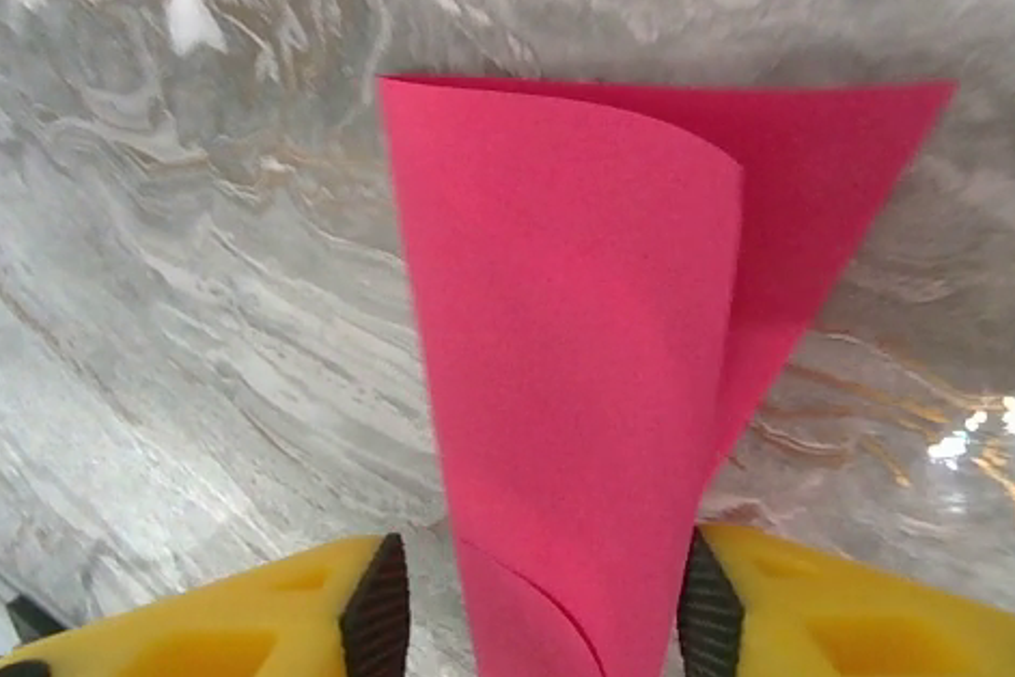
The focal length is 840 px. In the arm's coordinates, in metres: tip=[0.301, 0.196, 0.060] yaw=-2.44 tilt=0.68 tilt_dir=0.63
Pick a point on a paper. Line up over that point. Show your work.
Paper: at (628, 251)
Spot straight below the gripper: (720, 403)
Error right in the picture ≈ -0.015 m
Error up in the picture ≈ 0.021 m
Picture right, in the arm's axes = (cos(yaw), sin(yaw)) = (cos(-2.44), sin(-2.44)) = (-0.764, -0.645)
Picture up, in the arm's axes = (-sin(yaw), cos(yaw)) = (0.645, -0.764)
Move = error right × picture right + error up × picture up = -0.015 × (-0.764, -0.645) + 0.021 × (0.645, -0.764) = (0.025, -0.006) m
Target = tip + move = (0.301, 0.196) + (0.025, -0.006) = (0.326, 0.190) m
Distance to move = √(0.025² + (-0.006)²) = 0.026 m
Lined up before the move (within 0.02 m)? 0.026 ≥ 0.02, so no
